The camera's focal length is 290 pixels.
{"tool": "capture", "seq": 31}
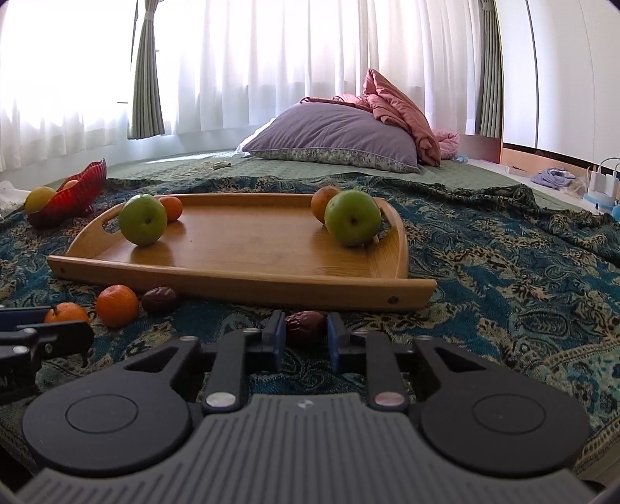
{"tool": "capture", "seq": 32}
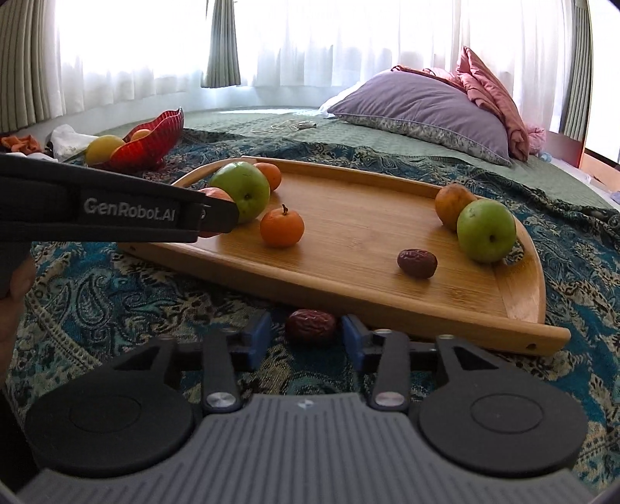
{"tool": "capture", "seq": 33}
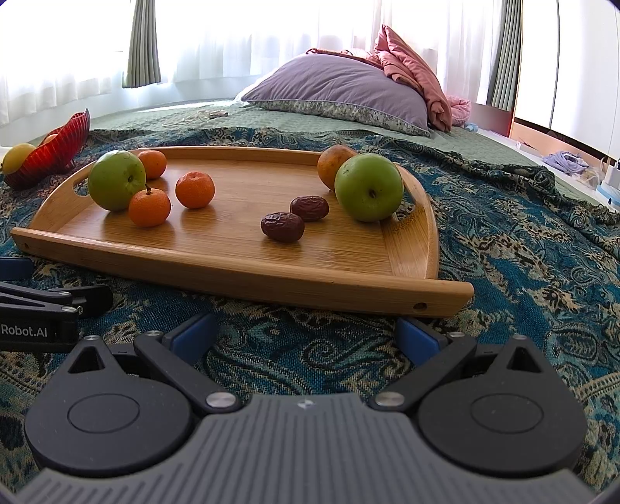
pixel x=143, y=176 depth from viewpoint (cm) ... 23.0
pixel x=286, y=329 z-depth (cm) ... 14.6
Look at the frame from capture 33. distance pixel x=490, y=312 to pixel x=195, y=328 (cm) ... 16.7
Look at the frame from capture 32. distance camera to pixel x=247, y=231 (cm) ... 25.8
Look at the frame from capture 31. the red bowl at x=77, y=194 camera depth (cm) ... 39.2
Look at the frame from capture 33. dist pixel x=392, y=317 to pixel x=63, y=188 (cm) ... 32.1
